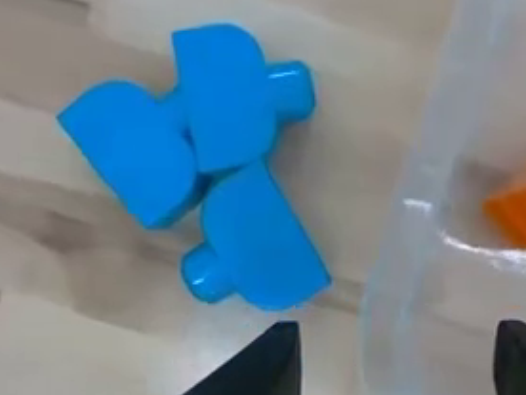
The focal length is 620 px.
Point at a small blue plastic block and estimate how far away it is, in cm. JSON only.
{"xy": [256, 260], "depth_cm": 27.4}
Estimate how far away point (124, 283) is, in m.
0.303
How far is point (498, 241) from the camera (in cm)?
31.1
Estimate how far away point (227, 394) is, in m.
0.076
